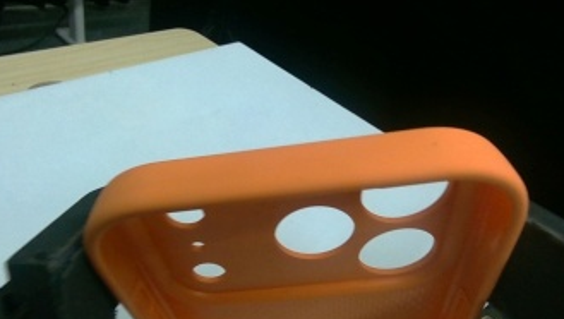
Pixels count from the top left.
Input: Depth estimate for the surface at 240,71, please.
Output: Around 45.1 cm.
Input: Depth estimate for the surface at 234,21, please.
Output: Around 146.8 cm.
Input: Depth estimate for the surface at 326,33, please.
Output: Around 107.2 cm.
